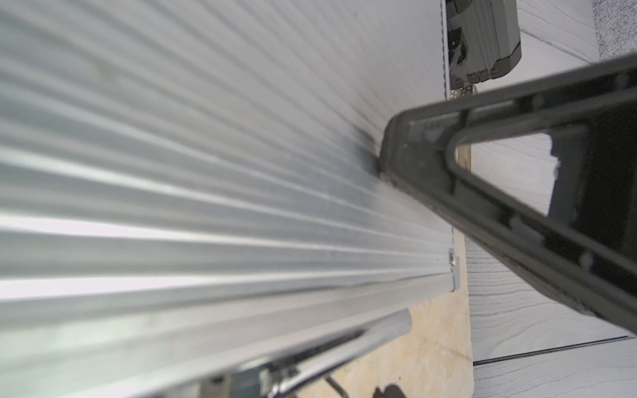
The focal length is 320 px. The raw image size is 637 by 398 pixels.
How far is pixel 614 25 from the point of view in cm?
52.1

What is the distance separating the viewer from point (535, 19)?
0.519 meters

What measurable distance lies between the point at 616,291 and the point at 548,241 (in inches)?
0.59

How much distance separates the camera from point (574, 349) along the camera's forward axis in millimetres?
516

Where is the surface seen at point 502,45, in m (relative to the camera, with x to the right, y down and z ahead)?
(0.211, -0.165, 0.369)

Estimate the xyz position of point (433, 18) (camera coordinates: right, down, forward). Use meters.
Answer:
(0.056, -0.082, 0.156)

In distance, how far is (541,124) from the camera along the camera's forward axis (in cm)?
7.1

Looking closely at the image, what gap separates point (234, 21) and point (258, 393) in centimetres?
5.9

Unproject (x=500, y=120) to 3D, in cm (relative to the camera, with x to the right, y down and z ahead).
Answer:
(3.9, -1.6, 6.8)

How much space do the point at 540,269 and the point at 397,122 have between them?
0.142 ft

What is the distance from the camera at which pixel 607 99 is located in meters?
0.064

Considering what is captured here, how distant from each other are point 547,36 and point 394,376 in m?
0.565

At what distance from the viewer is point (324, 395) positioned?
159 millimetres

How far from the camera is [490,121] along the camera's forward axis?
69 mm

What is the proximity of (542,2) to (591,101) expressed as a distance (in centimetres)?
62.1

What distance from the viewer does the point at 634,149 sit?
73mm

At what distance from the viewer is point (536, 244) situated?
68 mm

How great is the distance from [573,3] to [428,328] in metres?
0.579
